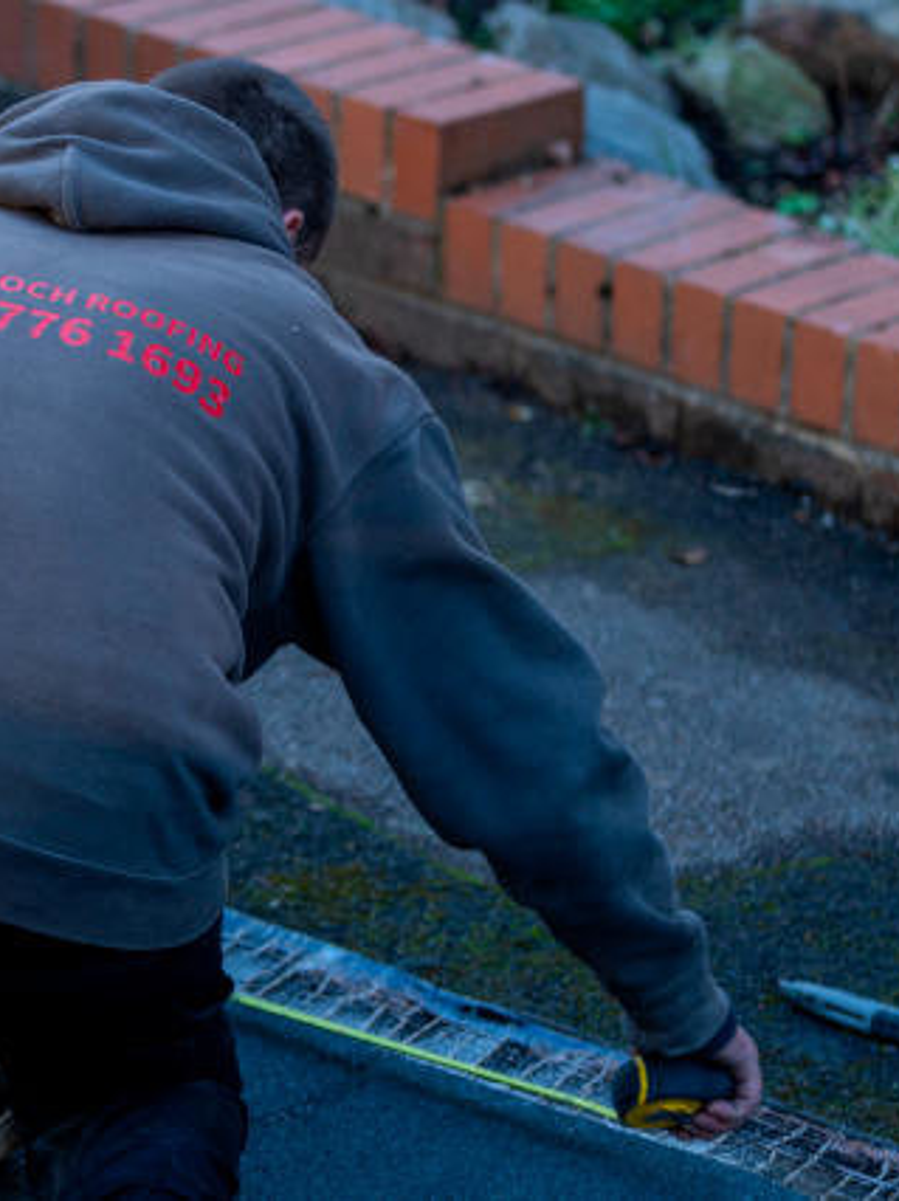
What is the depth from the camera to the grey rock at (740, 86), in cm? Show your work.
Edges: (705, 41), (806, 143)
Physical size parallel to the image plane: about 32.1 cm
Size in the image = sqrt((806 - 705)^2 + (143 - 41)^2) = 144 px
Focal length: about 2250 px
Depth = focal length * physical size / size in the image = 2250 * 32.1 / 144 = 501.6 cm
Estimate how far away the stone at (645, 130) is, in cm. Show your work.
Edges: (587, 85), (720, 188)
Physical size parallel to the image plane: about 35.9 cm
Size in the image = sqrt((720 - 587)^2 + (188 - 85)^2) = 168 px
Depth = focal length * physical size / size in the image = 2250 * 35.9 / 168 = 480.8 cm
